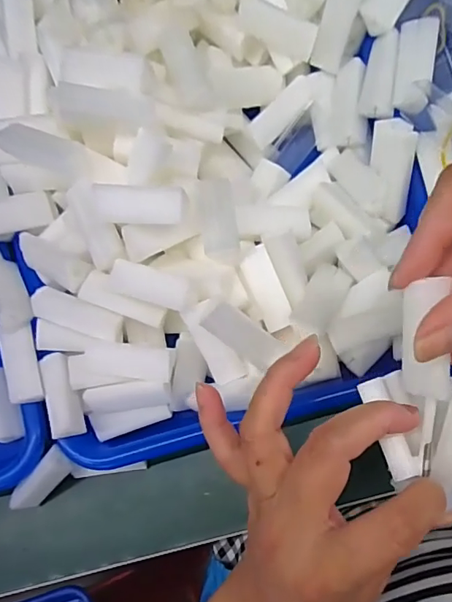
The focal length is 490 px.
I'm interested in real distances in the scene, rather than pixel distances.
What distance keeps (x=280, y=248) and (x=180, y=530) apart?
176mm

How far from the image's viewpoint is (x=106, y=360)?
286 mm

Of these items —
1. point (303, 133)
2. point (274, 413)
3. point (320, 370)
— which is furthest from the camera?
point (303, 133)

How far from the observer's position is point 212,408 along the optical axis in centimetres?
21.2

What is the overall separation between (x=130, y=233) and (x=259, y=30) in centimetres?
14.7

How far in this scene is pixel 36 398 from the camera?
28.7 cm

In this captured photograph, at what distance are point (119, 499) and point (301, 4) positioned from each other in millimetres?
318

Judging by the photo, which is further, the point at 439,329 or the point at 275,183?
the point at 275,183

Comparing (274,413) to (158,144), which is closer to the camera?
(274,413)

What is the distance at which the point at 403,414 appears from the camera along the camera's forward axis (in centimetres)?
18.3

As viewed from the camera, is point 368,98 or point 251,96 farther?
point 251,96

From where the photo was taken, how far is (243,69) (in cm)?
34.0

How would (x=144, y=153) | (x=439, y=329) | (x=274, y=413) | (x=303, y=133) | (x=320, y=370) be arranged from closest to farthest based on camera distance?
1. (x=439, y=329)
2. (x=274, y=413)
3. (x=320, y=370)
4. (x=144, y=153)
5. (x=303, y=133)

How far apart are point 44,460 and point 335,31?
0.298 meters

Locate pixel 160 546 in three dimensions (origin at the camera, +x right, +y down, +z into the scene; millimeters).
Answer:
(-40, 150, 277)

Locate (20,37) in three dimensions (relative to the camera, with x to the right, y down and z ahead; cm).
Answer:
(-11.4, -14.3, 33.8)

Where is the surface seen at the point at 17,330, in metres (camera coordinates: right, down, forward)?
(-0.115, 0.021, 0.294)

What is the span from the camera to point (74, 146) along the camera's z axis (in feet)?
0.966

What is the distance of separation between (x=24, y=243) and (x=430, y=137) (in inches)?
9.30

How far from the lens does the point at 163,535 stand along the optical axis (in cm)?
27.9

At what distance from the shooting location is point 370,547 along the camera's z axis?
0.154 metres

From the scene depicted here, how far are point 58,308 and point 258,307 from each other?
0.110 metres

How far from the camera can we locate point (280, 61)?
0.329m
